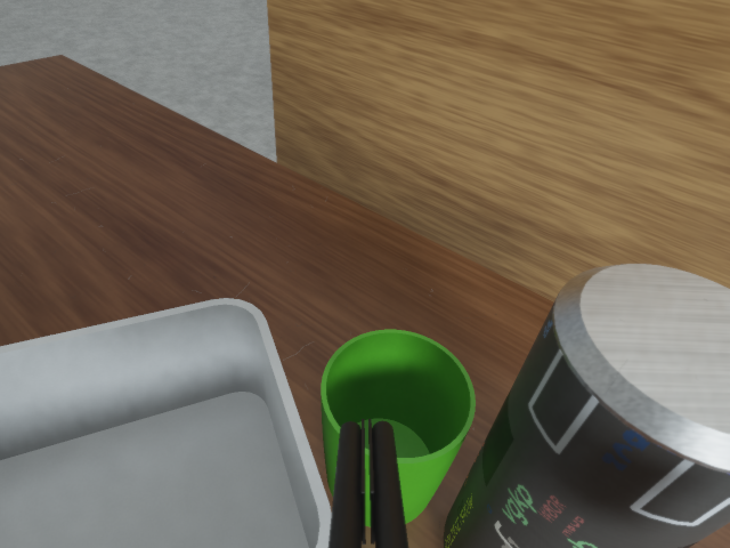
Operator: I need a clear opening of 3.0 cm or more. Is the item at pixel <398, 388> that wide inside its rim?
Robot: Yes
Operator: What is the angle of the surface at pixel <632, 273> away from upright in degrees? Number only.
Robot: 90
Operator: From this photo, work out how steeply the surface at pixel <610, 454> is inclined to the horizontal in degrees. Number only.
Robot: 90
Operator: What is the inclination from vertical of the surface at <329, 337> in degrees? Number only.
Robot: 90
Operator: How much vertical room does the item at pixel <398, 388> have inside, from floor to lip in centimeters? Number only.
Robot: 5.9
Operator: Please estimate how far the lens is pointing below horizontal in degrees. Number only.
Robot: 42
